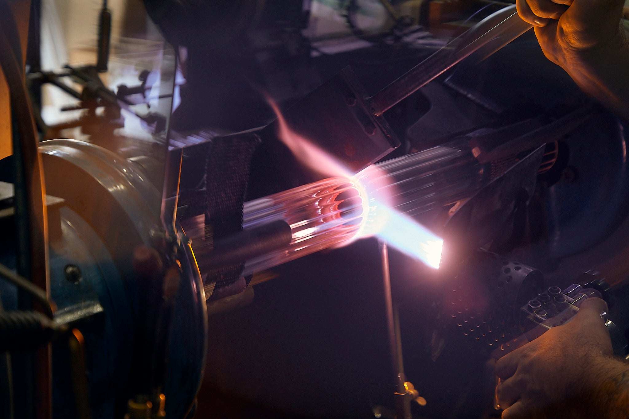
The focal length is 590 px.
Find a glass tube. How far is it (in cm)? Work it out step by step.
Pixel: (363, 198)
Opposite edges: (244, 226), (488, 166)
Apparent size = sqrt((488 - 244)^2 + (226 - 166)^2) = 251 px
Actual size ≈ 29.6 cm
Distance = focal length * actual size / apparent size = 590 * 29.6 / 251 = 69.6 cm
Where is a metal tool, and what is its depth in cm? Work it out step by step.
Pixel: (364, 113)
Opposite edges: (275, 160), (521, 19)
Apparent size = sqrt((521 - 275)^2 + (160 - 19)^2) = 284 px
Actual size ≈ 31.9 cm
Distance = focal length * actual size / apparent size = 590 * 31.9 / 284 = 66.3 cm
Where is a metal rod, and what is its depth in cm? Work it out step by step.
Pixel: (453, 55)
Opposite edges: (371, 105), (518, 16)
Apparent size = sqrt((518 - 371)^2 + (105 - 16)^2) = 172 px
Actual size ≈ 19.6 cm
Distance = focal length * actual size / apparent size = 590 * 19.6 / 172 = 67.2 cm
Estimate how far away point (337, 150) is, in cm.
66.9
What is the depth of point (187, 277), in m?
0.443
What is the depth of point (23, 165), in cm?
38.9
